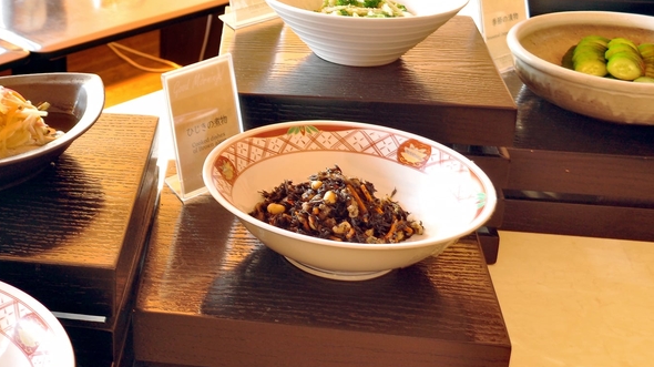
### How far away from the viewer does the dark wood display stand at (315, 336) sit?
37.5 inches

### From the white bowl with green salad at (363, 6), how far is the spot at (576, 288)?
14.0 inches

### i need the depth for the white ceramic bowl at (367, 161)
42.6 inches

